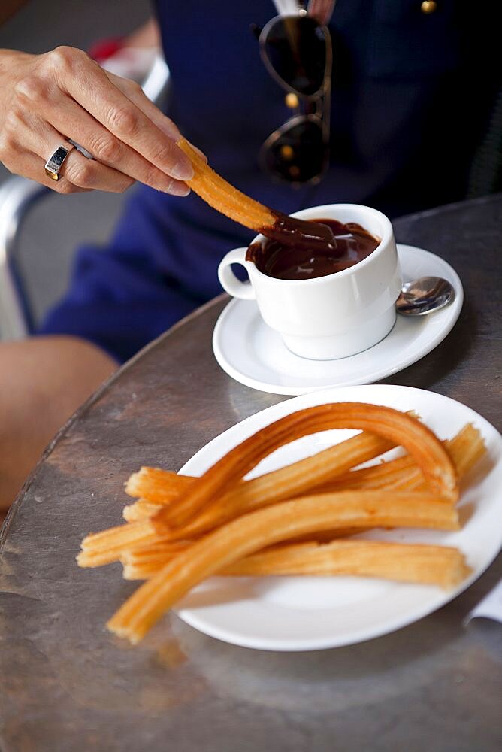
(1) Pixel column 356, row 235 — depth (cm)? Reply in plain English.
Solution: I'd say 74.2 cm.
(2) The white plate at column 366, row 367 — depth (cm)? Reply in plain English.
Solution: I'd say 71.3 cm.
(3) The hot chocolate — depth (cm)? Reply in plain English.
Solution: I'd say 73.5 cm.
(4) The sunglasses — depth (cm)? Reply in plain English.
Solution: I'd say 95.9 cm.
